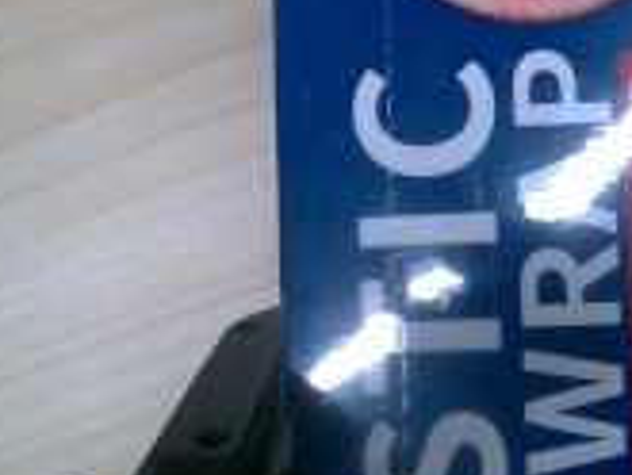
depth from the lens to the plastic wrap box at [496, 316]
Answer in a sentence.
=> Relative to the camera, the plastic wrap box at [496, 316] sits at a depth of 7.5 centimeters.
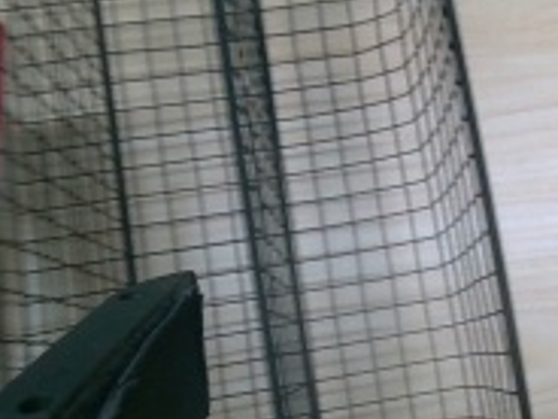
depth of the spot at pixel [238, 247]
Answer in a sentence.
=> Relative to the camera, the spot at pixel [238, 247] sits at a depth of 32.1 centimeters.
